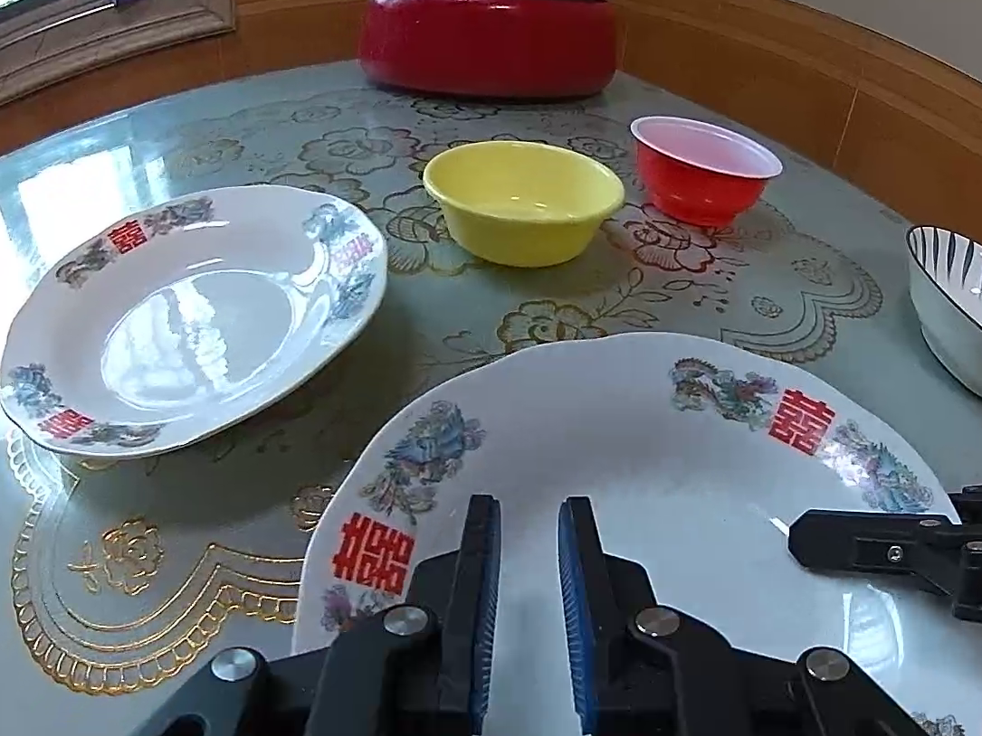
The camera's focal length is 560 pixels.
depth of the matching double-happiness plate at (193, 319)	9.7 in.
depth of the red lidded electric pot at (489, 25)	19.6 in.
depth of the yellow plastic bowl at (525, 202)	14.2 in.
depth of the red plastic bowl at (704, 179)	13.5 in.
